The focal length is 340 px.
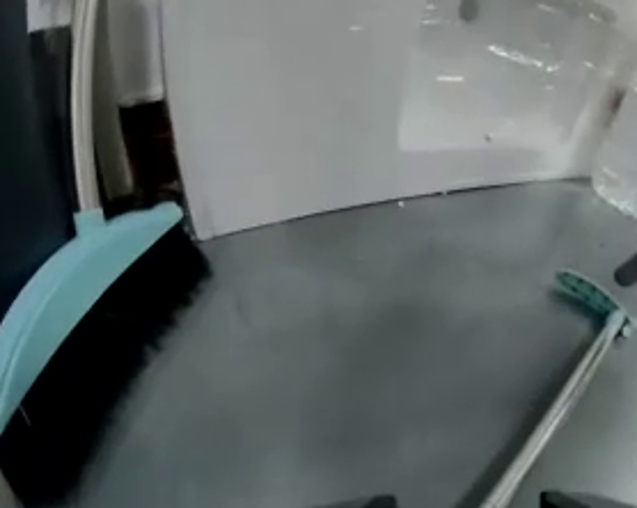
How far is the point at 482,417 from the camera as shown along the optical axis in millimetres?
231

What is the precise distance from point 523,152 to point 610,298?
40.8 cm

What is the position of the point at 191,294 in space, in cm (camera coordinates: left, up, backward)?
(13.1, -3.7, -37.8)

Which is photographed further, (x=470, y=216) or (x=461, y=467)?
(x=470, y=216)

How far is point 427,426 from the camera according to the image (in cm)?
23.2

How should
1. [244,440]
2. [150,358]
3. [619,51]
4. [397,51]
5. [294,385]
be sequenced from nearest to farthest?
[244,440] < [294,385] < [150,358] < [397,51] < [619,51]

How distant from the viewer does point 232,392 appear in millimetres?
277

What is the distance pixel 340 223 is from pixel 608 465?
42.9cm

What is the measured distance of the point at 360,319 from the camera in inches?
13.25

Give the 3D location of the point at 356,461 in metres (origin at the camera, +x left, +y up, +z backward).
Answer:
(-0.017, -0.142, -0.218)

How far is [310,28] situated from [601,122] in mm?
692

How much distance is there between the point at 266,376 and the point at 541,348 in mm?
264

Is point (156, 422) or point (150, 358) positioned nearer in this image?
point (156, 422)

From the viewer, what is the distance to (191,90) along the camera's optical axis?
373mm

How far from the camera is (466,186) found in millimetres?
609

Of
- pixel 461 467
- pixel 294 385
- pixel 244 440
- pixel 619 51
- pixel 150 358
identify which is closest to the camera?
pixel 461 467

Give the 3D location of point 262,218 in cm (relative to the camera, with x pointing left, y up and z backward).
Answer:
(7.4, 4.6, -49.0)

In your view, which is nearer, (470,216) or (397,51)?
(397,51)

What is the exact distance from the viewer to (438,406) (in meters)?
0.247

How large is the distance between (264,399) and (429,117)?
0.440 m

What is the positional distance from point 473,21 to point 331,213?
33.4 centimetres

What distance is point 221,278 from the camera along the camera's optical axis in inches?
15.70

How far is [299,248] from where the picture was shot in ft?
1.456
